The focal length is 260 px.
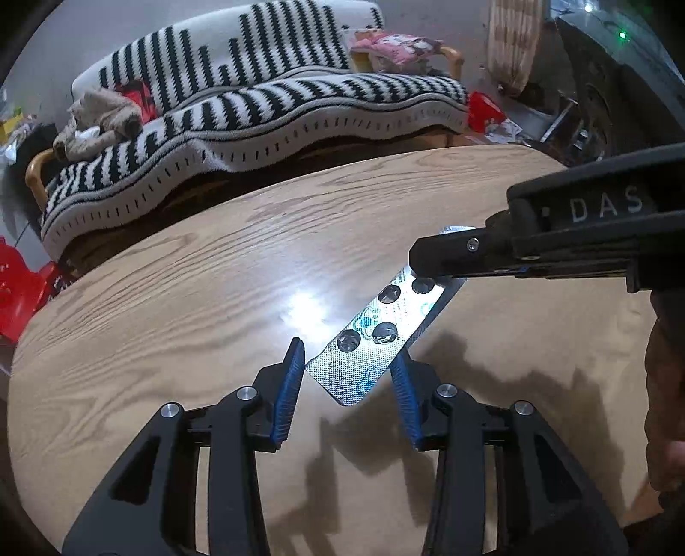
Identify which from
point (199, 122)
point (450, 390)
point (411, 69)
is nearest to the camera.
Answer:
point (450, 390)

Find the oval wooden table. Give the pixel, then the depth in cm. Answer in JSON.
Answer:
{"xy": [171, 300], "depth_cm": 20.1}

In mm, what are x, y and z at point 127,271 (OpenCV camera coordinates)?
(-247, -7, 227)

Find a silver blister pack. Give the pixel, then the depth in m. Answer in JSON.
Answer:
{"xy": [377, 338], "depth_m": 0.120}

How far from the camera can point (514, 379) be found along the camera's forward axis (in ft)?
0.490

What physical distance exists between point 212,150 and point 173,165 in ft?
0.376

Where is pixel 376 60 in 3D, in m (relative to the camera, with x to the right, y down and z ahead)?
(0.147, -0.949, 0.857)

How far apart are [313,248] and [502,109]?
8.939 ft

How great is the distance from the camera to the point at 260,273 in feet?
0.716

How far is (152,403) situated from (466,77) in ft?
7.934

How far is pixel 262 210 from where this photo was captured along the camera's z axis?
0.276 m

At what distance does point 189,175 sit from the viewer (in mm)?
570

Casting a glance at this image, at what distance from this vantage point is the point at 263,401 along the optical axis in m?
0.077

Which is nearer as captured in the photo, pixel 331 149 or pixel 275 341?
pixel 275 341

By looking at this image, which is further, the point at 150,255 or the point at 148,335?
the point at 150,255

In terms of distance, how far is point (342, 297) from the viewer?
201 millimetres

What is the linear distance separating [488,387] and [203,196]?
0.751 meters

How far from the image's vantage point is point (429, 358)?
16.6 centimetres

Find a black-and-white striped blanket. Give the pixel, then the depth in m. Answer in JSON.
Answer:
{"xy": [257, 120], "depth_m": 0.582}

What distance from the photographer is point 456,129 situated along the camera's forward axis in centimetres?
87.6
